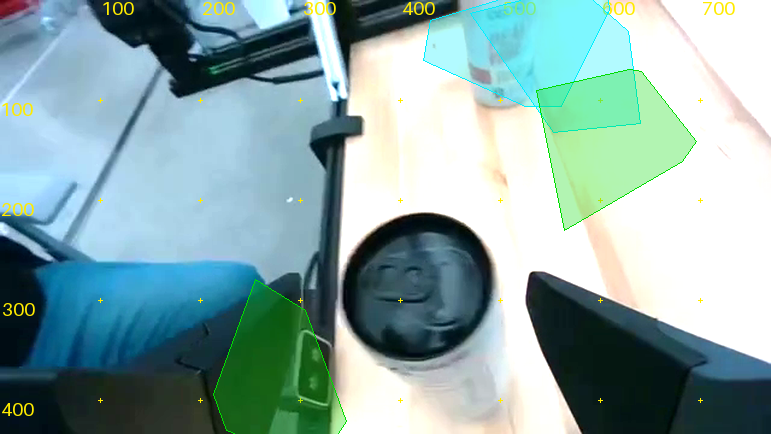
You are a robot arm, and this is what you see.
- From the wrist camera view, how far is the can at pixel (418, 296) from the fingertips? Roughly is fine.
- Approximately 2 centimetres
